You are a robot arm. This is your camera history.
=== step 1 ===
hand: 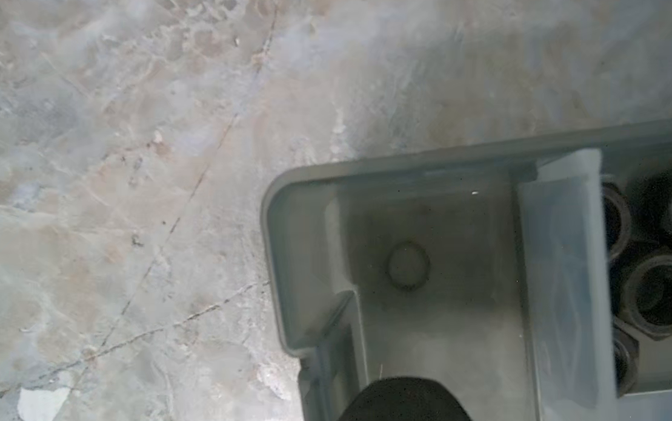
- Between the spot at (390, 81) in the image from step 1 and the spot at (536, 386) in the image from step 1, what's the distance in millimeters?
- ~107 millimeters
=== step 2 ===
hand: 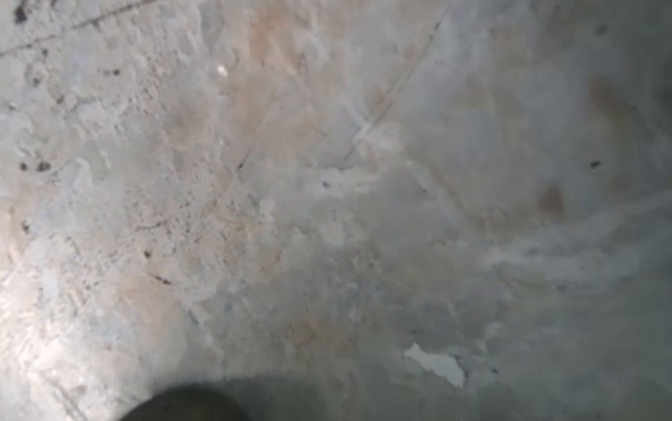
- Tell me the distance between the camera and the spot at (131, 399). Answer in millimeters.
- ~94 millimeters
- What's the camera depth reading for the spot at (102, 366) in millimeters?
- ~92 millimeters
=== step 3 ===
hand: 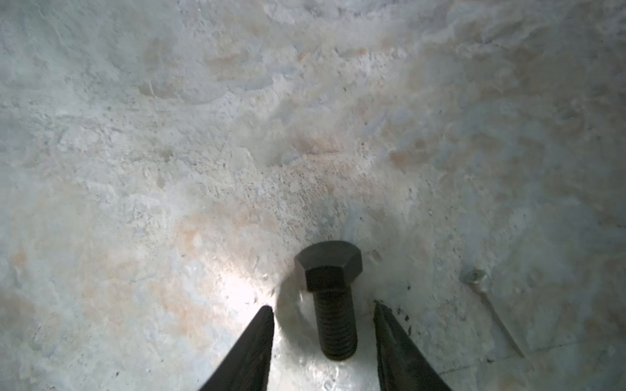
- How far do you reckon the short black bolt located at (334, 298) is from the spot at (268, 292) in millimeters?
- ~35 millimeters
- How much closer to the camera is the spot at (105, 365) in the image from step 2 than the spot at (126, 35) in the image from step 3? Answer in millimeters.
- 22 millimeters
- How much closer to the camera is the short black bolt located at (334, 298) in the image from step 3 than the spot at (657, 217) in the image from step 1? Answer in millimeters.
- 25 millimeters
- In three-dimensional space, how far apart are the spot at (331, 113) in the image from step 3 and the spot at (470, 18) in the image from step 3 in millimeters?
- ~71 millimeters
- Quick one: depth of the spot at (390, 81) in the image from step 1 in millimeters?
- ~136 millimeters
